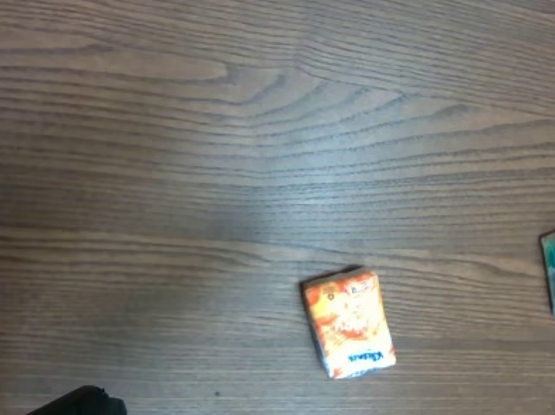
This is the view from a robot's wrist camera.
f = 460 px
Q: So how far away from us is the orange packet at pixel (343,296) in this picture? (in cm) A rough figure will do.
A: Approximately 32 cm.
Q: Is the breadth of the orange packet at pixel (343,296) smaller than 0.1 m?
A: yes
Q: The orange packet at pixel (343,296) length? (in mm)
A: Best guess, 77 mm.
